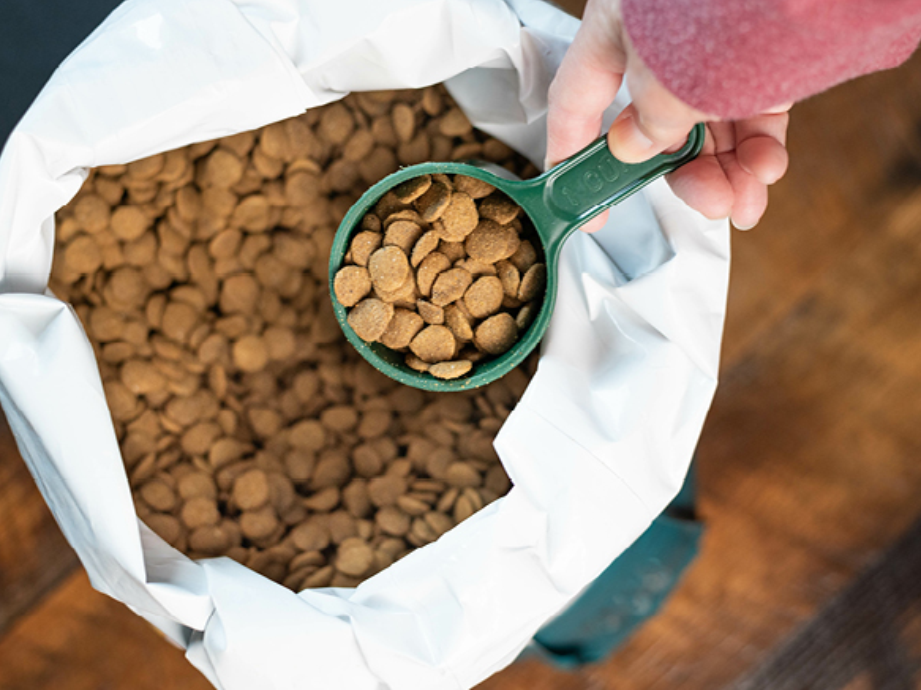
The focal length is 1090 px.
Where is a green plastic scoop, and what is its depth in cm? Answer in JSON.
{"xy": [548, 220], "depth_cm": 41.4}
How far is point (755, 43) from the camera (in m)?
0.287
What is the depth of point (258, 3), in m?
0.399
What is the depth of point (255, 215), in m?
0.468
